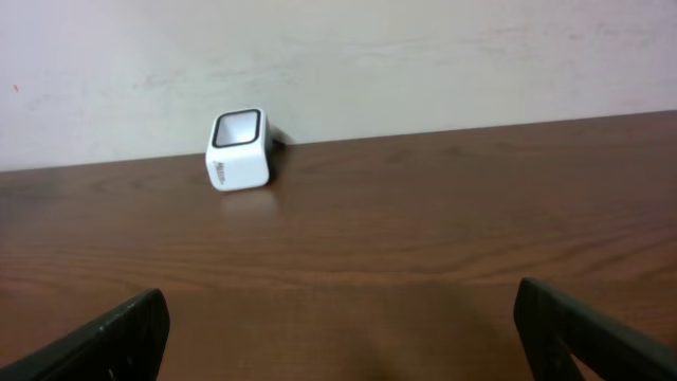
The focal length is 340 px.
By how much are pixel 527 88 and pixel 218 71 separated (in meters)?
0.509

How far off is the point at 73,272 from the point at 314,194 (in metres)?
0.306

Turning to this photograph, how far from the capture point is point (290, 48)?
55.1 centimetres

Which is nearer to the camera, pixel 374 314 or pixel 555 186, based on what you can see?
pixel 374 314

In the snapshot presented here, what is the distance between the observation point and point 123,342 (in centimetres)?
7.4

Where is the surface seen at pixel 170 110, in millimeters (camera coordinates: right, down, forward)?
(-302, -144, 628)

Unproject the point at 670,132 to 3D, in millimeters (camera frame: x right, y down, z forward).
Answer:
(478, -80, 486)

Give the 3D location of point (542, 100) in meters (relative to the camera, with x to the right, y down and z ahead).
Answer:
(0.335, -0.144, 0.552)

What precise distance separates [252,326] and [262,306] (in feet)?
0.074

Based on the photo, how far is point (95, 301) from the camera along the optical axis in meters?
0.356

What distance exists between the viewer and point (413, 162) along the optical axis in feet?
1.694

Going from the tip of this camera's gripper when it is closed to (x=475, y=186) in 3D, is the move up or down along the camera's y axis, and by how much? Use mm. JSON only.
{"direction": "up", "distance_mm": 38}

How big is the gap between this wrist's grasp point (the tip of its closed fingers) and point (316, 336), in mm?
209

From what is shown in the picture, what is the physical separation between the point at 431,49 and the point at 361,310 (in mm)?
416

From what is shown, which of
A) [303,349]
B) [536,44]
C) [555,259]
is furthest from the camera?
[536,44]

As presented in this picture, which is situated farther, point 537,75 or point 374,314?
point 537,75

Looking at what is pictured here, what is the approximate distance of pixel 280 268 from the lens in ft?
1.184

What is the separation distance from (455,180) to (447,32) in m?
0.232

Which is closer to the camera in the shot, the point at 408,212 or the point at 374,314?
the point at 374,314

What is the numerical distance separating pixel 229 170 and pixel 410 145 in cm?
29.1

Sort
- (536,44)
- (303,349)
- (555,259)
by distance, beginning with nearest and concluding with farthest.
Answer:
(303,349) → (555,259) → (536,44)

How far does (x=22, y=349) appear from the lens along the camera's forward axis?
316mm

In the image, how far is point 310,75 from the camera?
22.43 inches

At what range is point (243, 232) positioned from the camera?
42.4 centimetres

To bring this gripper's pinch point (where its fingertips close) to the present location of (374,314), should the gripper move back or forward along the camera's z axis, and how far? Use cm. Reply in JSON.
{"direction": "forward", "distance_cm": 20.0}

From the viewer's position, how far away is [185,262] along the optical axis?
39.0cm

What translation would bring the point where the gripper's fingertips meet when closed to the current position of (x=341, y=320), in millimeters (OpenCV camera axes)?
(5, 78, 201)
